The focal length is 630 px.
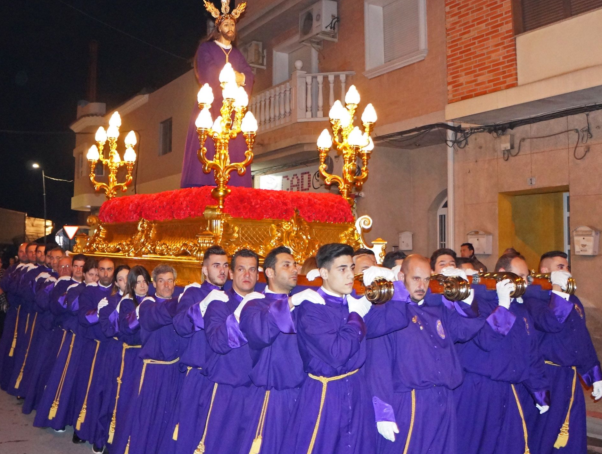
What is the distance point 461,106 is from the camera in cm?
983

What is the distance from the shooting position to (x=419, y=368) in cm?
373

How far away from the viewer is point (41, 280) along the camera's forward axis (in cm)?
785

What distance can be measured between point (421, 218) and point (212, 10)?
7148mm

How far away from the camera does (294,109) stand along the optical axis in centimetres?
1303

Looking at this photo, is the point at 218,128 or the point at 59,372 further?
the point at 59,372

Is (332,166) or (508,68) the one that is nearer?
(508,68)

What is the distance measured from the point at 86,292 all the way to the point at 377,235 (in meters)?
7.18

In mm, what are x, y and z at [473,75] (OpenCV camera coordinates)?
(2760, -2431, 10107)

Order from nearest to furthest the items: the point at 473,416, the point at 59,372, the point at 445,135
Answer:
the point at 473,416
the point at 59,372
the point at 445,135

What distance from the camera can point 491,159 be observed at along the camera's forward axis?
10.2 meters

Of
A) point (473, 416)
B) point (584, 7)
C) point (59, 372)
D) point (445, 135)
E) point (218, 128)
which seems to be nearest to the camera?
point (473, 416)

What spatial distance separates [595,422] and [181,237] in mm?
4687

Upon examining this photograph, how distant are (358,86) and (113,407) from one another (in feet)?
29.3

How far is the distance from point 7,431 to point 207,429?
3.56 metres

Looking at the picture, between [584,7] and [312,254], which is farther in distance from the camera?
[584,7]

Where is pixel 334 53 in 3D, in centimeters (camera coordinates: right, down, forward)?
(72, -372, 1351)

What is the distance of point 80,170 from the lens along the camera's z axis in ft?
92.1

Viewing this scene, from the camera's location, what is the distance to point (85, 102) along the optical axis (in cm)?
2790

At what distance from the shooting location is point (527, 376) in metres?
4.45

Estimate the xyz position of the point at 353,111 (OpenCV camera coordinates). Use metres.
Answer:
(0.54, -1.19, 6.47)

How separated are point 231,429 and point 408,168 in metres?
9.41

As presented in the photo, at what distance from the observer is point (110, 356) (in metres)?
5.85
